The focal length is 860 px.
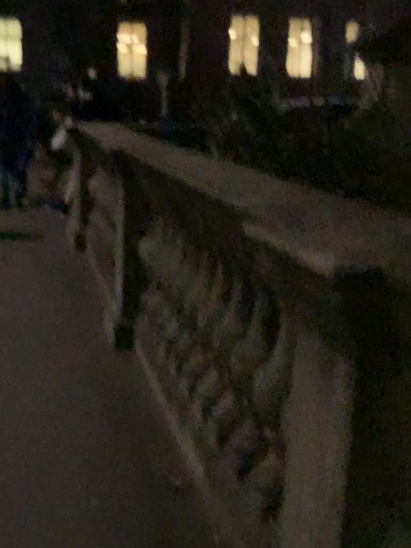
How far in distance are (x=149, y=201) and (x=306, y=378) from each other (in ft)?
7.82

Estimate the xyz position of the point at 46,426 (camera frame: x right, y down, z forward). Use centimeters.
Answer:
(-66, 63, 350)

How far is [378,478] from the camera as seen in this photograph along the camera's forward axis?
4.81 feet

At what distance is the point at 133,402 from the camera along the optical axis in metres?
3.82

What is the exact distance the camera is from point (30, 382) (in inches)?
159

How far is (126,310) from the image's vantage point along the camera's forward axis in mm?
4594

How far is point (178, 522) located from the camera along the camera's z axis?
8.96ft

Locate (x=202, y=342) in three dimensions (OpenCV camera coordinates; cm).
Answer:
(-1, 25, 319)

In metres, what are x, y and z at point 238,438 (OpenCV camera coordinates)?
(0.10, 0.50, 2.62)

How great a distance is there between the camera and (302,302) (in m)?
1.55

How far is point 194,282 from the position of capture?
3418mm

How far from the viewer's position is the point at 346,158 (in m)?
3.63

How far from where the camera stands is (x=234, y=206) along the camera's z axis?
2.28 meters
